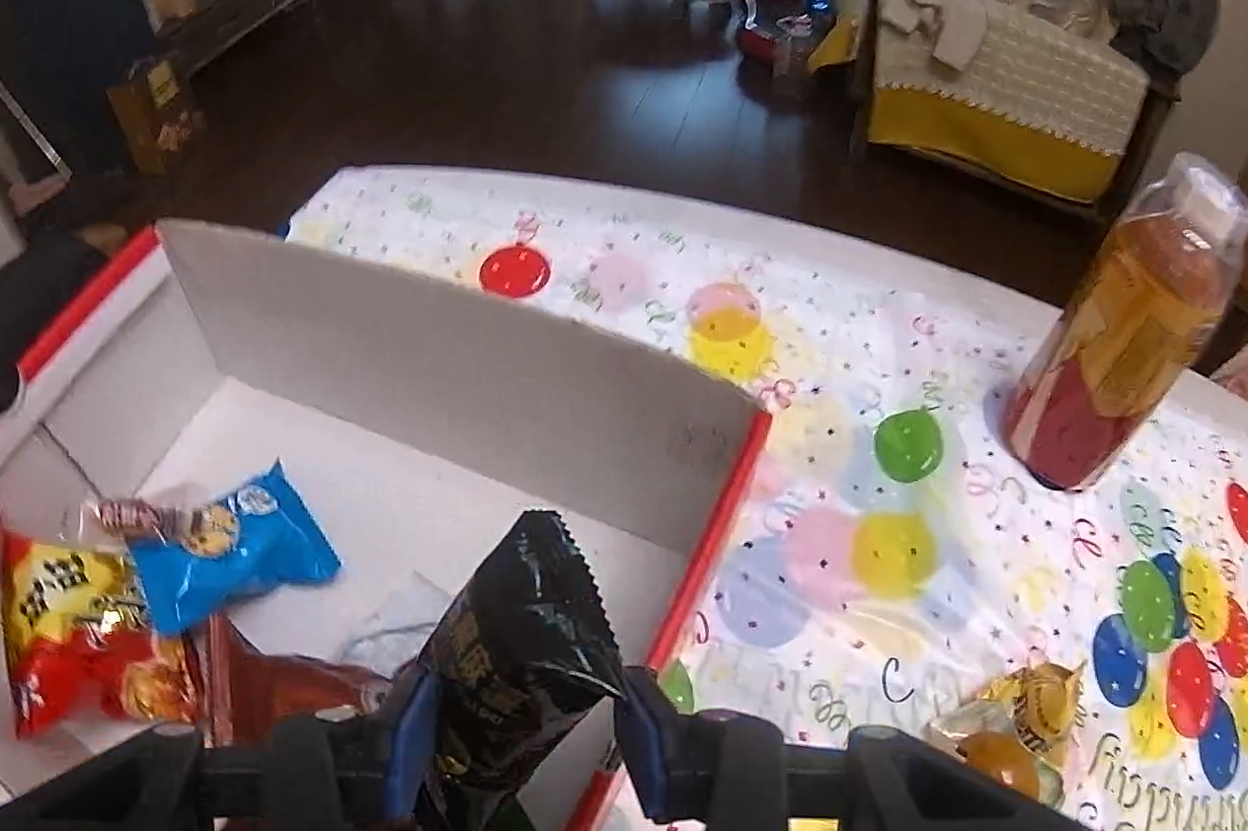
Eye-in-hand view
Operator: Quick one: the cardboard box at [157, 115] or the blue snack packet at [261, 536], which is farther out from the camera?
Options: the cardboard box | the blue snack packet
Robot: the cardboard box
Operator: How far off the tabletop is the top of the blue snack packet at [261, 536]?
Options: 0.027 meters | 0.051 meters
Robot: 0.051 meters
